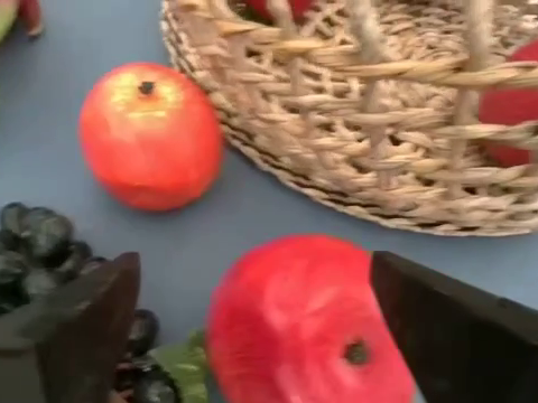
quick check: the red fruit seen at x=149, y=129 left or right of the tool tip
(A) left
(B) right
A
From the wrist camera's point of view, how high or low is the red fruit seen at x=149, y=129 relative to the gripper's aim?
(A) down by 29 mm
(B) up by 29 mm
B
How would you describe where the large red apple seen at x=511, y=106 is, relative to the fingers, on all three gripper axes?
(A) right by 142 mm, down by 37 mm, forward by 98 mm
(B) right by 142 mm, up by 37 mm, forward by 98 mm
(C) left by 142 mm, down by 37 mm, forward by 98 mm
(D) left by 142 mm, up by 37 mm, forward by 98 mm
B
How far forward of the tool tip is the red fruit seen at x=149, y=129, along the tool axis?
(A) 71 mm
(B) 45 mm
(C) 113 mm
(D) 179 mm
A
